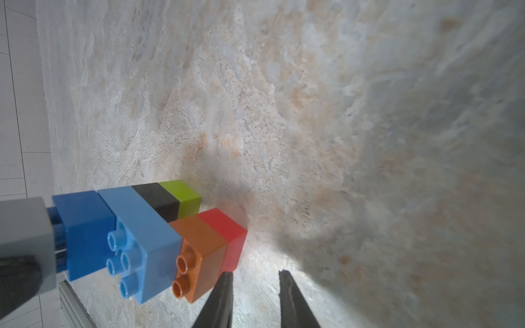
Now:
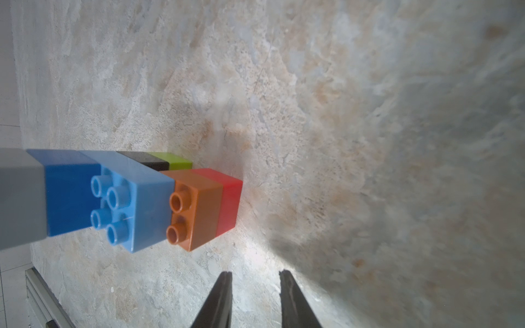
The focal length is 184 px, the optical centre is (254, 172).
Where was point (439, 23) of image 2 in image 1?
[396, 23]
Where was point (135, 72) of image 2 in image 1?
[139, 96]
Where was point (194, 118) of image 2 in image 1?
[190, 132]
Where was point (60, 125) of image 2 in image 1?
[82, 148]
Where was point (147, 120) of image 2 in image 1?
[151, 138]
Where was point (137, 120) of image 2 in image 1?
[143, 138]
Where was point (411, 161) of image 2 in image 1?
[384, 156]
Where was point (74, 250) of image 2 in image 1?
hidden
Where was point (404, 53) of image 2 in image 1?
[367, 54]
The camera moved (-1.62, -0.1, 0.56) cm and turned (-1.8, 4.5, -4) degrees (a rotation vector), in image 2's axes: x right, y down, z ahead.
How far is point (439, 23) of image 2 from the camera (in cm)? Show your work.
Same point in image 1: (396, 23)
Lens distortion: small, but non-square pixels can throw off triangulation
Estimated depth ≈ 7.1 cm
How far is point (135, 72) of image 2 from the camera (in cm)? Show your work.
Same point in image 1: (139, 96)
Lens distortion: small, but non-square pixels can throw off triangulation
Estimated depth ≈ 17.6 cm
